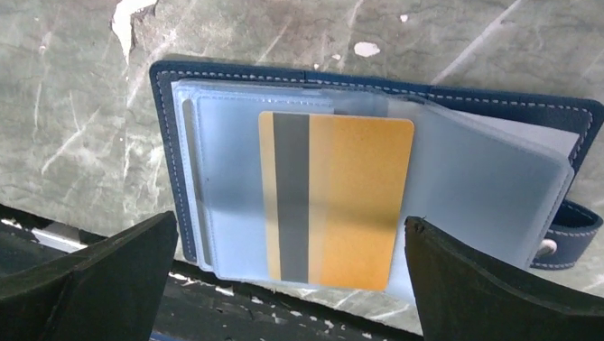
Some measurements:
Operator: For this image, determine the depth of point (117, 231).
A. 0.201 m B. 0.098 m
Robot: A. 0.201 m
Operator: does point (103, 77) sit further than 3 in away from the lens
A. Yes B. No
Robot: A. Yes
